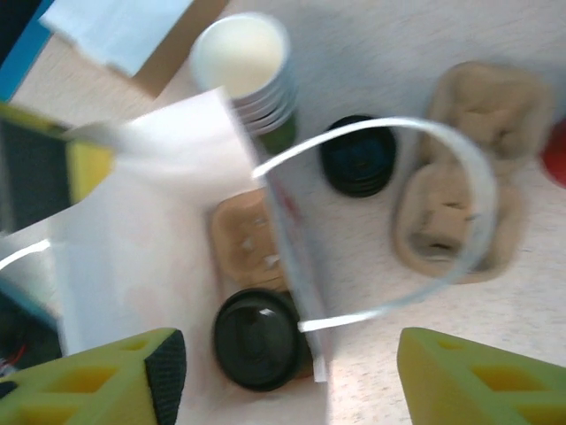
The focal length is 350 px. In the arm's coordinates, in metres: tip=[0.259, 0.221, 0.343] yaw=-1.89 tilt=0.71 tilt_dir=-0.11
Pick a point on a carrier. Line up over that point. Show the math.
Carrier: at (243, 248)
Going straight down, the gripper lands at: (316, 324)
Offset right in the image ≈ -0.111 m
Offset up in the image ≈ 0.071 m
Image right, in the arm's axes = (cos(yaw), sin(yaw)) = (cos(-1.89), sin(-1.89)) = (-0.314, -0.949)
Image up, in the arm's axes = (-sin(yaw), cos(yaw)) = (0.949, -0.314)
Move = offset right × image right + offset up × image up = -0.111 × (-0.314, -0.949) + 0.071 × (0.949, -0.314) = (0.102, 0.083) m
New position = tip + move = (0.259, 0.221) + (0.102, 0.083) = (0.361, 0.304) m
Length of the move = √(0.102² + 0.083²) = 0.132 m
Already lined up (within 0.02 m)? 0.132 ≥ 0.02, so no
